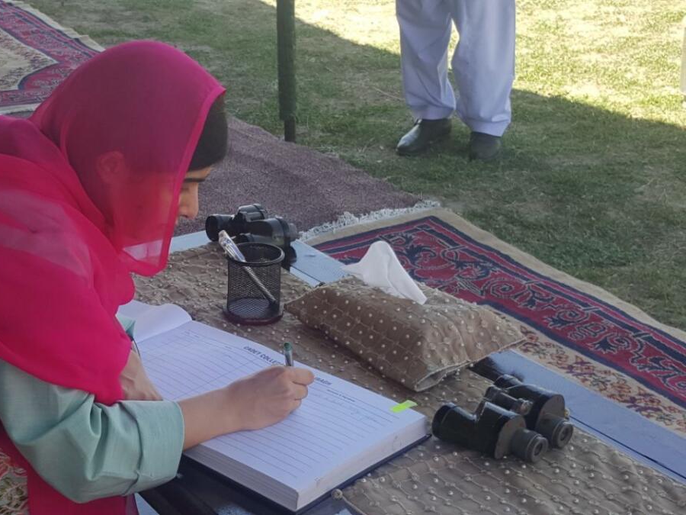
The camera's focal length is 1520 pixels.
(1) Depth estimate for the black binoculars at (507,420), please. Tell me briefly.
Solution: 1.54 m from the camera.
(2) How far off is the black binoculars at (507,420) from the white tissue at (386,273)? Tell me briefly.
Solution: My estimate is 0.33 m.
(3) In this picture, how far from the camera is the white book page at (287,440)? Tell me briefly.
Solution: 1.55 m from the camera.
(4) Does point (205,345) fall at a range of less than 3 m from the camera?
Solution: Yes
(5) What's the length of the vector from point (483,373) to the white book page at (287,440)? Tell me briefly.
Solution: Straight line: 0.33 m.
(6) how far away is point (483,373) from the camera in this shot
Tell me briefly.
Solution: Point (483,373) sits about 1.78 m away.
